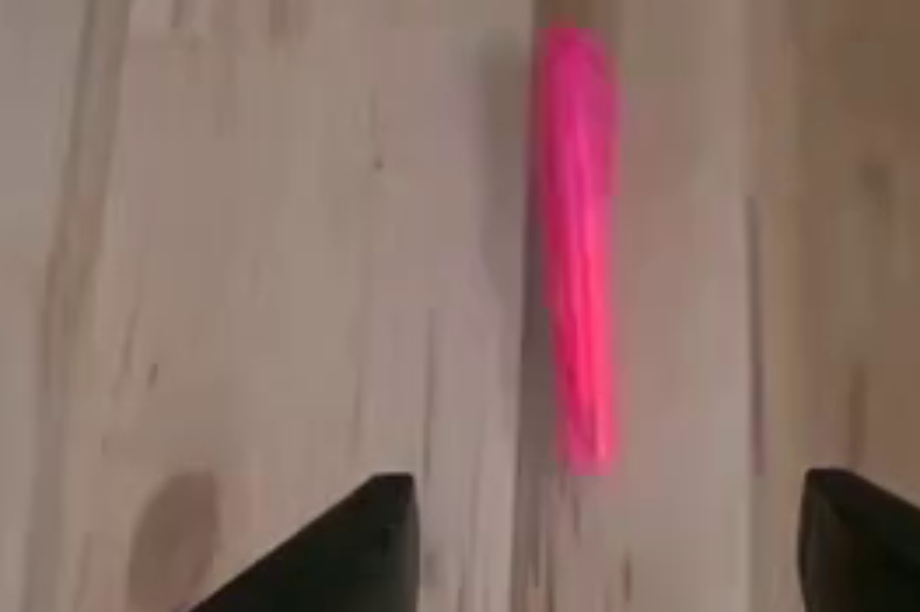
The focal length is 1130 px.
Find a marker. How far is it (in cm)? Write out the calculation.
Location: (571, 246)
Opposite edges: (577, 29), (577, 473)
Span in pixels = 473 - 29 = 444 px
Real span ~ 9.0 cm
Depth = focal length * real span / span in pixels = 1130 * 9.0 / 444 = 22.9 cm
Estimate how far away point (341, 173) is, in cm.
23.2
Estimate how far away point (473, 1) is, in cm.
23.8
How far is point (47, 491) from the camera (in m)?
0.22
